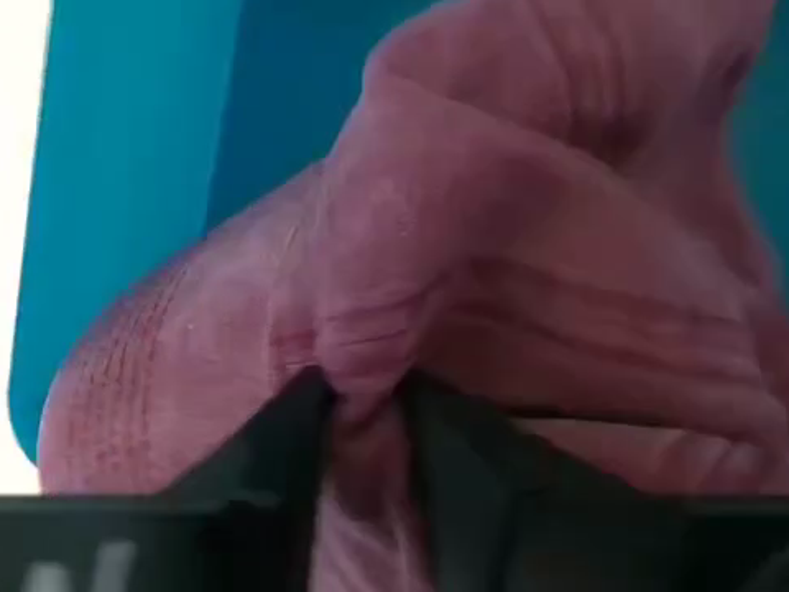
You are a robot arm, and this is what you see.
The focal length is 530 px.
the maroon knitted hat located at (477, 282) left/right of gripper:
right
